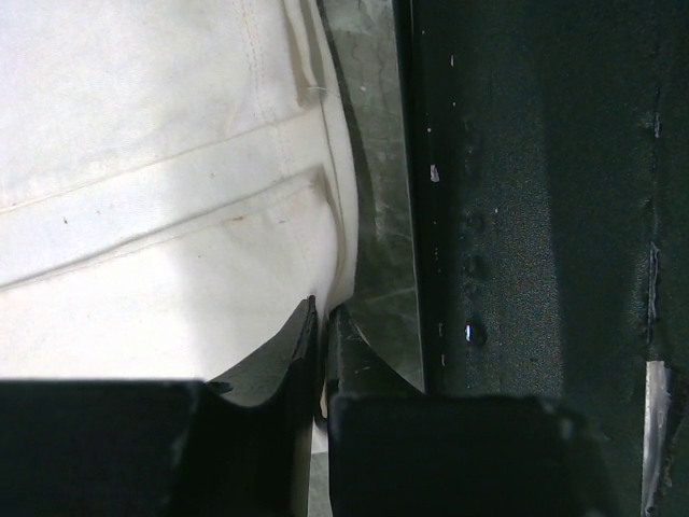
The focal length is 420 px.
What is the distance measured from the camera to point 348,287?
14.9cm

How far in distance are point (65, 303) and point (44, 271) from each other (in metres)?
0.017

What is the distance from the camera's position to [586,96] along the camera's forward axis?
117 millimetres

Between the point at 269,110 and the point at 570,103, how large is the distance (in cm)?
9.4

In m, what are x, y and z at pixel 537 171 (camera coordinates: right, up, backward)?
(0.058, 0.027, -0.124)

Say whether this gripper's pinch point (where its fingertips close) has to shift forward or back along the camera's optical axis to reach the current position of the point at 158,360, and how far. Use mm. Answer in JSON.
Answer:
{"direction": "forward", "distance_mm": 32}

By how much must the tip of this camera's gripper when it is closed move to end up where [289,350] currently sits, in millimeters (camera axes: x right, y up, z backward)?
(-7, -3, 52)

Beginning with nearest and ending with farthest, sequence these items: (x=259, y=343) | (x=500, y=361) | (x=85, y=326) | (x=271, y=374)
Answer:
1. (x=271, y=374)
2. (x=500, y=361)
3. (x=259, y=343)
4. (x=85, y=326)

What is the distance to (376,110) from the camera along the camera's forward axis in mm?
136

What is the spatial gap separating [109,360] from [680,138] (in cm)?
22.5

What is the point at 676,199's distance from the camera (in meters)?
0.116

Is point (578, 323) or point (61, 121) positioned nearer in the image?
point (578, 323)

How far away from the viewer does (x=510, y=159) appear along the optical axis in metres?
0.126

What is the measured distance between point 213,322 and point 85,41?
11.8cm

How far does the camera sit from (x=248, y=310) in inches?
6.46

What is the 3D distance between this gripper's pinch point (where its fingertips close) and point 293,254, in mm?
24

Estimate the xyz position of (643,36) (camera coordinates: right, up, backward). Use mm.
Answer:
(79, 59, -110)

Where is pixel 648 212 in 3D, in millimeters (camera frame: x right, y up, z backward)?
(87, 14, -118)

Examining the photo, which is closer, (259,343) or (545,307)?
(545,307)

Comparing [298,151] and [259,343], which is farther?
[259,343]

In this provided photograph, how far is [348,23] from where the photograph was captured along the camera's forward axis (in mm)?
132

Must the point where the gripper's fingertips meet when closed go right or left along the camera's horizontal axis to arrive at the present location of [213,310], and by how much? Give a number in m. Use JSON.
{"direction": "left", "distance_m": 0.046}

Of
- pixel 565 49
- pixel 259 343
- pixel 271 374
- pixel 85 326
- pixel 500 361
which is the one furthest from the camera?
pixel 85 326

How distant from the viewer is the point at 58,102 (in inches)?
6.58

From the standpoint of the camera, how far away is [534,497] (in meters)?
0.029

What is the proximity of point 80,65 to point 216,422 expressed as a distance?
175 mm

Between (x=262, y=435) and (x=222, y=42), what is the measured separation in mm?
139
